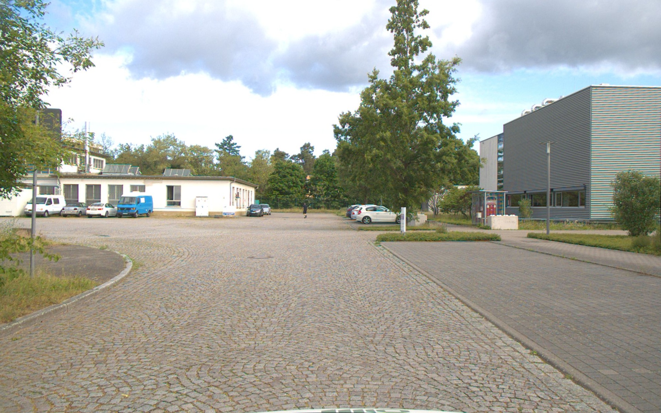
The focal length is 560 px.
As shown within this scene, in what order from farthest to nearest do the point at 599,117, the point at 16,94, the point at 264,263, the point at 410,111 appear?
the point at 599,117 → the point at 410,111 → the point at 264,263 → the point at 16,94

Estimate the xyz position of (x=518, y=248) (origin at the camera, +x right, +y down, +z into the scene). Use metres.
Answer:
(6.23, 1.48, 18.99)

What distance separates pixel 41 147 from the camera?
6.24 m

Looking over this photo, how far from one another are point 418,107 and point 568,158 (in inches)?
524

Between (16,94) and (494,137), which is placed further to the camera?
(494,137)

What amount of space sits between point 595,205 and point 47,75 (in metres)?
35.5

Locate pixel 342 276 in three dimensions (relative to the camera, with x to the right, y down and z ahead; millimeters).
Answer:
(141, 1491, 11823)

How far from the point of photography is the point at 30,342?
252 inches

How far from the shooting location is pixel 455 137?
35182 millimetres

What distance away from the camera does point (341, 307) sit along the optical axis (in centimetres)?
839

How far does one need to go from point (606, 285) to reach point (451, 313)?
12.9ft

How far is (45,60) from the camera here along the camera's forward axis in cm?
600

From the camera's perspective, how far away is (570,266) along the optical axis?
13.4 m

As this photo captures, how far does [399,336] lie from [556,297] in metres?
3.86

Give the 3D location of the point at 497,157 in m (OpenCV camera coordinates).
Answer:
(15.86, -4.25, 54.35)

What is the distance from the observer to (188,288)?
10.3 m

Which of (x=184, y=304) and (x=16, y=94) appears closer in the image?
(x=16, y=94)

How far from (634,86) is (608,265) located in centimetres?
2675

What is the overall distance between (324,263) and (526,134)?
36.3 meters

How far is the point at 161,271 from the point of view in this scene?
43.2ft

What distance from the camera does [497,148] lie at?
5411cm

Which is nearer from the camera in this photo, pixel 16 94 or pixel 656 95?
pixel 16 94

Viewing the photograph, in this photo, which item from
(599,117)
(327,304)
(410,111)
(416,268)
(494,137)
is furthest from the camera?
(494,137)
